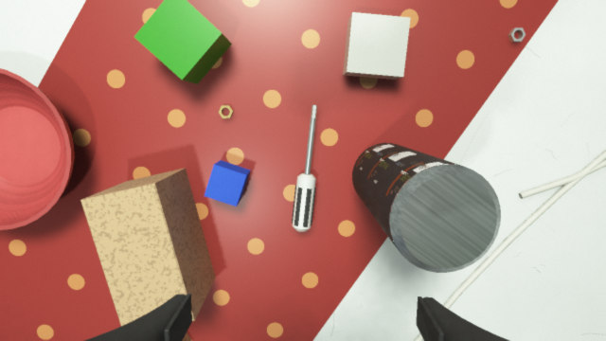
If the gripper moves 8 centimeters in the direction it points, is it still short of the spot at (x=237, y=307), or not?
Yes.
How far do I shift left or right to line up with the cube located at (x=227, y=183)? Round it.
6 centimeters to the left.
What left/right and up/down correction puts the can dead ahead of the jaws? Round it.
6 centimeters to the right and 2 centimeters up.
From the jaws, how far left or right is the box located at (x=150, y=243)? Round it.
10 centimeters to the left.
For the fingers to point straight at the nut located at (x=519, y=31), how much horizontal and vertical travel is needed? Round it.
16 centimeters to the right and 12 centimeters up.
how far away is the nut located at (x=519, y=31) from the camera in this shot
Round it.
29 centimeters.
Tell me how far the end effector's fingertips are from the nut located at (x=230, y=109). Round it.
20 centimeters.
